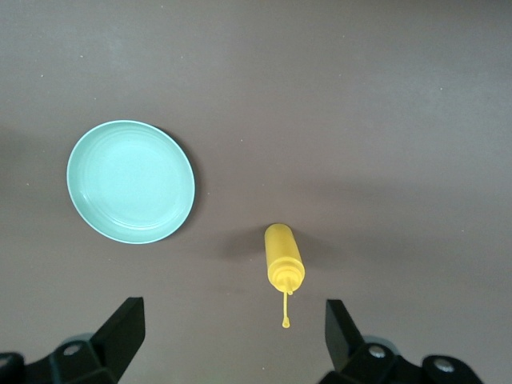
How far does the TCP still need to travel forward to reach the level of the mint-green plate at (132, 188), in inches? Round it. 14 inches
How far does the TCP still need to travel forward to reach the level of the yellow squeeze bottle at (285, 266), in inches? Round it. 8 inches
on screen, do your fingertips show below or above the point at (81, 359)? above
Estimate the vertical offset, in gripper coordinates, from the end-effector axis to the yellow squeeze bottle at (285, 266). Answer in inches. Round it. 2 inches down
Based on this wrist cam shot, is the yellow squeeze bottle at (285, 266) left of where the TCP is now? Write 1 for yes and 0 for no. 0
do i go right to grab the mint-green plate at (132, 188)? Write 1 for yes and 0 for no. 0
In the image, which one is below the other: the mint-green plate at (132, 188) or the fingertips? the fingertips
